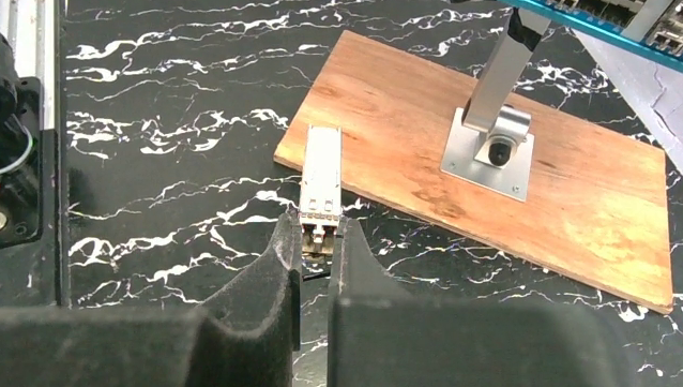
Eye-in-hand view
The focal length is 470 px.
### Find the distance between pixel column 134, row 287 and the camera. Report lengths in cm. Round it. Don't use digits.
Forty-one centimetres

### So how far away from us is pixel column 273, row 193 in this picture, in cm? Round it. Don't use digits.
Forty-eight centimetres

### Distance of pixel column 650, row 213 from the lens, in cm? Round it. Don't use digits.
Fifty-two centimetres

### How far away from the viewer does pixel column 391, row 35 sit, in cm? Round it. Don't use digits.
Sixty-three centimetres

